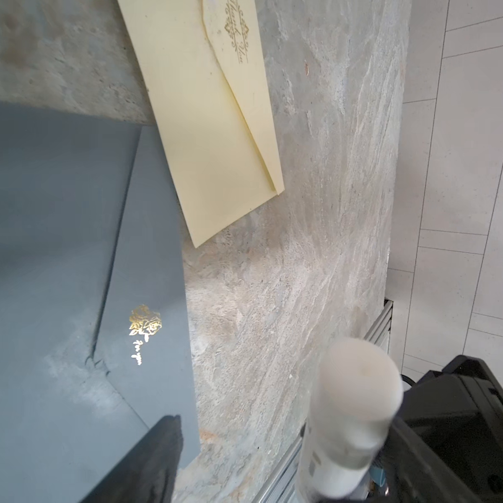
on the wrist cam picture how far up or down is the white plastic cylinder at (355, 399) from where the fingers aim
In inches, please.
Up by 1.0 inches.
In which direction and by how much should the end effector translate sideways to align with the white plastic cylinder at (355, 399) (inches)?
Right by 0.8 inches.
